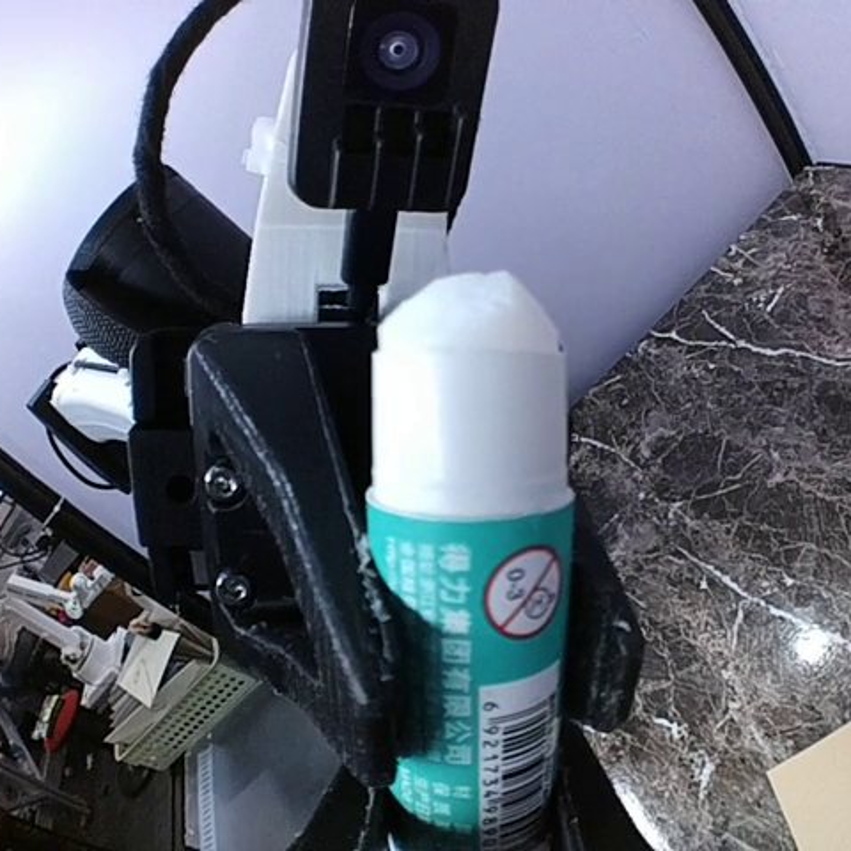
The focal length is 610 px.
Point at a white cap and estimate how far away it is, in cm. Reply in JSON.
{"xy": [470, 362], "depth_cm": 5.7}
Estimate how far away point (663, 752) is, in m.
0.373
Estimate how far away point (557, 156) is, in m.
0.638
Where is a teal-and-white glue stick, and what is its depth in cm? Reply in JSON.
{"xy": [470, 500], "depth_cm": 5.8}
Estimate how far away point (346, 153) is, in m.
0.105
